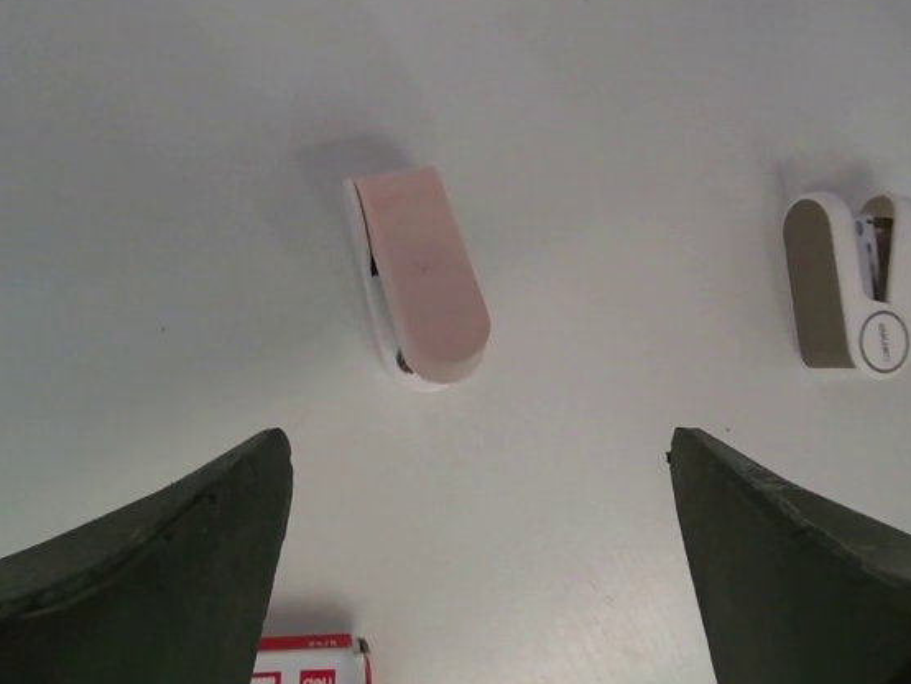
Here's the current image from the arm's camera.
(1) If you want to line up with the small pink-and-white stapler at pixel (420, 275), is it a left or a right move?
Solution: Easy: left.
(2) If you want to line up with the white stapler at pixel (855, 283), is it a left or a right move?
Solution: Easy: right.
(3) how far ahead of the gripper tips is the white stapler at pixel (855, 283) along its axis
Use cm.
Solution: 8.4 centimeters more.
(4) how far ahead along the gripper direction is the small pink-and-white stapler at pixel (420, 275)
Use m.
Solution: About 0.051 meters.
